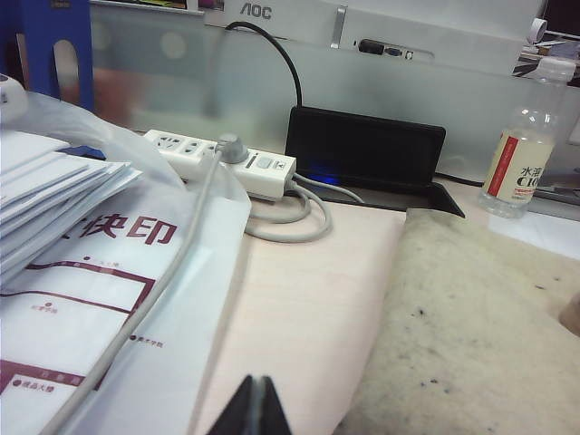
The canvas bag located at column 471, row 327: nearer than 40 cm to the end effector's fingertips?
A) No
B) Yes
B) Yes
The power strip located at column 218, row 162: nearer than 20 cm to the end effector's fingertips?
A) No
B) Yes
A) No
